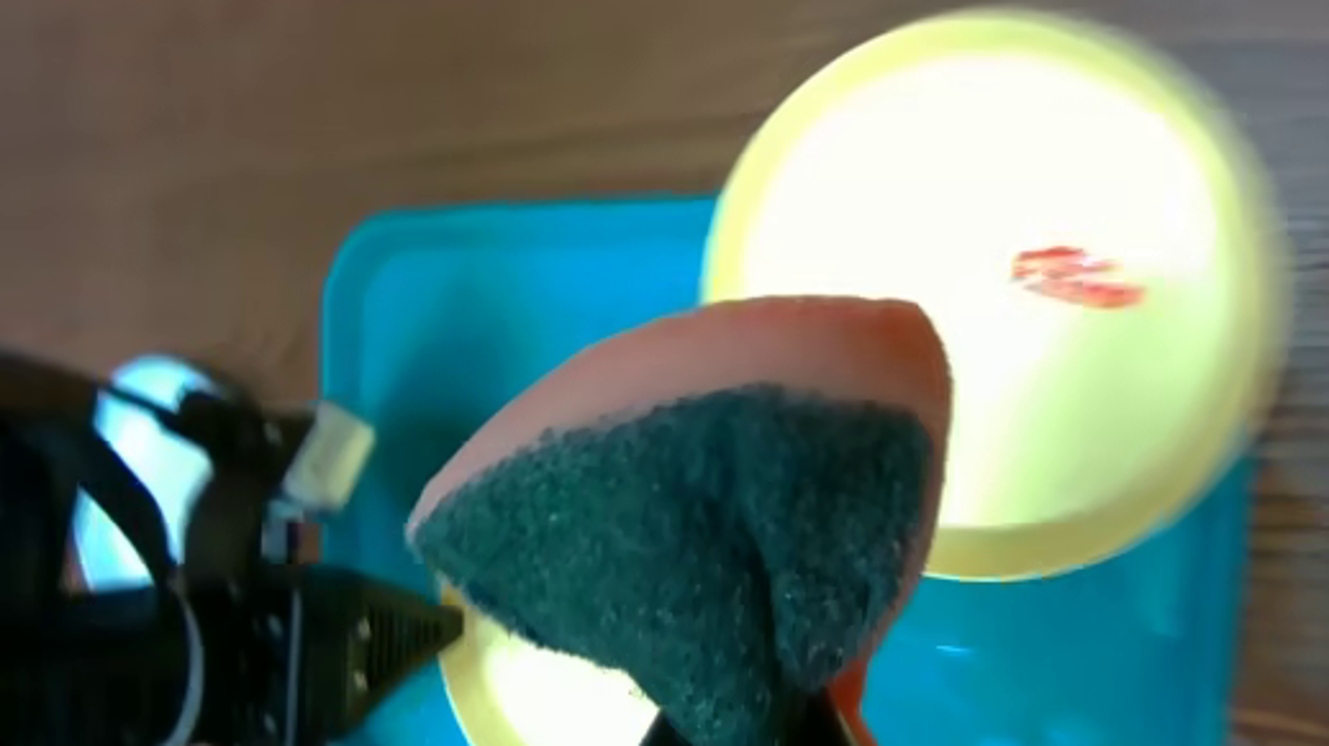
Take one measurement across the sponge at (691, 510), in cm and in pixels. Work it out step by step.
Physical span ≈ 4.4 cm
Endpoints: (587, 657), (841, 300)
Span in the image = sqrt((841 - 587)^2 + (657 - 300)^2) = 438 px
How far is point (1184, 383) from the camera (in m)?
0.260
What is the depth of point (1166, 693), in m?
0.279
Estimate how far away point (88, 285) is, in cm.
54.5
